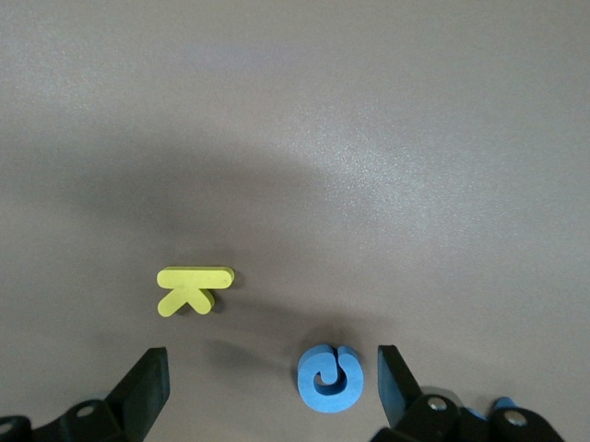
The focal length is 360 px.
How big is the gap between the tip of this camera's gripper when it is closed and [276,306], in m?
0.021

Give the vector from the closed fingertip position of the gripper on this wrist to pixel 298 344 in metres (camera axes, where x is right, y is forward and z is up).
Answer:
(0.011, 0.008, 0.001)

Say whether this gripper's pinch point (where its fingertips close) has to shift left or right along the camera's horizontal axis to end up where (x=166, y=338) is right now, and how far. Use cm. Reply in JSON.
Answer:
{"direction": "left", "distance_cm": 5.2}

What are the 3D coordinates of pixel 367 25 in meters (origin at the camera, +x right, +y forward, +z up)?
(0.031, 0.154, 0.086)

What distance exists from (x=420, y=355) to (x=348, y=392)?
0.132 ft

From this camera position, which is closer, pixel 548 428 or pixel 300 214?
pixel 548 428

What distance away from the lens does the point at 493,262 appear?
16.9 centimetres

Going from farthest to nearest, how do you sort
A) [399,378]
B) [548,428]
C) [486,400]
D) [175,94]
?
[486,400] > [175,94] > [399,378] > [548,428]

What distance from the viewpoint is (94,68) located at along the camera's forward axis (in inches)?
6.02

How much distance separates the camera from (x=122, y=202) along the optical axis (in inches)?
6.32

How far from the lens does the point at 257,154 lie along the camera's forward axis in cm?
16.0

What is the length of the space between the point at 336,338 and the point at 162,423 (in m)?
0.096

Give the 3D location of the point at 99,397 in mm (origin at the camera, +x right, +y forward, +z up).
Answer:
(-97, 172, -85)

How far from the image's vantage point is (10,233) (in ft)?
0.528

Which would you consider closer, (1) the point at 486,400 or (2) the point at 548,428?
(2) the point at 548,428

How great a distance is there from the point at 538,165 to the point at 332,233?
0.101m

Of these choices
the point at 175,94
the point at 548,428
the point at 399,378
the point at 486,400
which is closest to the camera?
the point at 548,428

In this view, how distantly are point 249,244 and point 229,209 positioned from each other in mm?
19

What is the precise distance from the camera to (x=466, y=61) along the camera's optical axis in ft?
0.514

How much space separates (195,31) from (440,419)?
169 millimetres

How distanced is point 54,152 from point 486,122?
194 millimetres

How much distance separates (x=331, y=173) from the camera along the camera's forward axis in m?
0.162

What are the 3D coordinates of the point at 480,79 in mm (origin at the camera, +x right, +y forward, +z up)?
(82, 158, 64)

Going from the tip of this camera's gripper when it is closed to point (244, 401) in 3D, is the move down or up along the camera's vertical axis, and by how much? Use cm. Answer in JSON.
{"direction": "down", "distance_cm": 2.9}

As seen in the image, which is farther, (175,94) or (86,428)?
(175,94)

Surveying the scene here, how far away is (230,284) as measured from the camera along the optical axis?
0.548ft

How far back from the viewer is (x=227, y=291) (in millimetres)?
167
